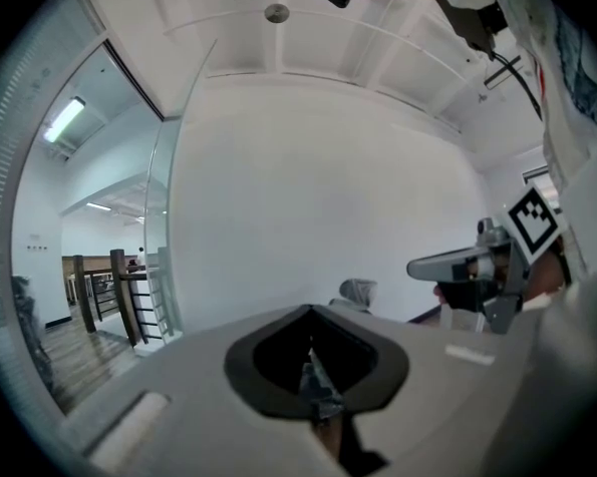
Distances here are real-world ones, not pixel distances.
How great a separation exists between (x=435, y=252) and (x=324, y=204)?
1.463m

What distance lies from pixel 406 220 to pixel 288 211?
1.201m

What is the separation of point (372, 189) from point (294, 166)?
30.16 inches

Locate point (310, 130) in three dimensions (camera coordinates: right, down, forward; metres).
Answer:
(0.112, -1.057, 1.269)

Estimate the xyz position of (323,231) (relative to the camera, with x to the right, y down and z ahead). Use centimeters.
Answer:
(20.5, -5.3, 121.4)

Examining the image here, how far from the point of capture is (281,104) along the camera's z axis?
4.166ft

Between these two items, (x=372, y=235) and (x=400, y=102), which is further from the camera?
(x=400, y=102)

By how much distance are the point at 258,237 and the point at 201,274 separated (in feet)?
1.794

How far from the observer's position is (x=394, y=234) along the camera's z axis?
1.305m

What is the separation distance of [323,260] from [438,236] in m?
1.496

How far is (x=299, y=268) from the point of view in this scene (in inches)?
46.15

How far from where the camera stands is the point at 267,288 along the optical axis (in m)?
1.132

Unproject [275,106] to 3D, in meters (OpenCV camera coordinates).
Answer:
(-0.257, -1.389, 1.257)

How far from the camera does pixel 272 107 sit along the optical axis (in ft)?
4.103

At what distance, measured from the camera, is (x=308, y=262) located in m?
1.185

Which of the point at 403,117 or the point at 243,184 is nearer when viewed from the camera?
the point at 243,184

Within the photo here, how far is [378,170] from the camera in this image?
1323 millimetres

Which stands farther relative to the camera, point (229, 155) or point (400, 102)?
point (400, 102)

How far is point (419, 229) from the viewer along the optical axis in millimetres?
1355

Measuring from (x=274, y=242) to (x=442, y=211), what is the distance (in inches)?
80.82

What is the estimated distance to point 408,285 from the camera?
4.274 ft
